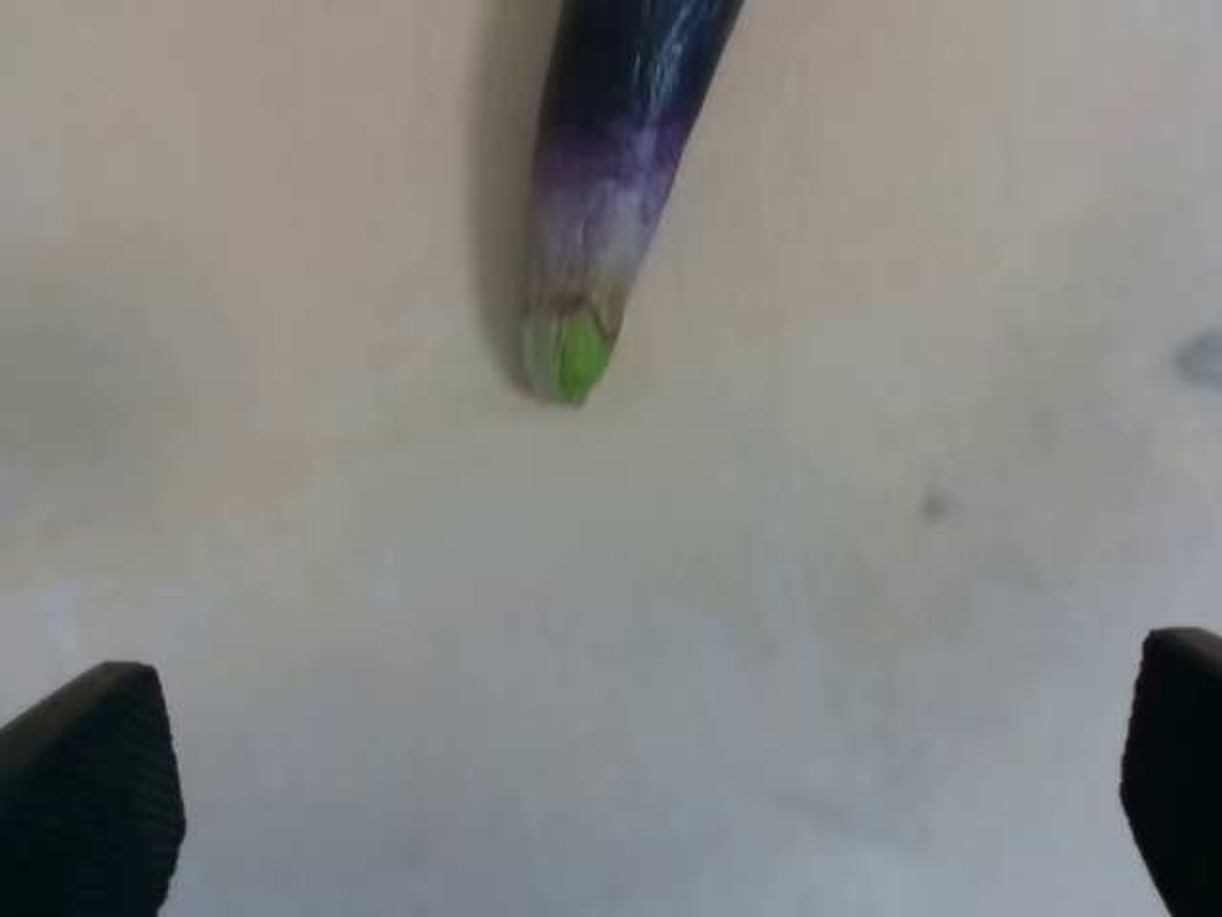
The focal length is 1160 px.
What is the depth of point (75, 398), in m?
0.31
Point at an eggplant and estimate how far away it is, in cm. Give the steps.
Position in the image: (634, 62)
Opposite edges: (535, 158), (664, 206)
Apparent size = √((664 − 535)² + (206 − 158)²) = 138 px
True size ≈ 3.5 cm
Distance = focal length × true size ÷ apparent size = 1160 × 3.5 ÷ 138 = 29.4 cm
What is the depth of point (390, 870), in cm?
33.2
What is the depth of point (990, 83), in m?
0.33
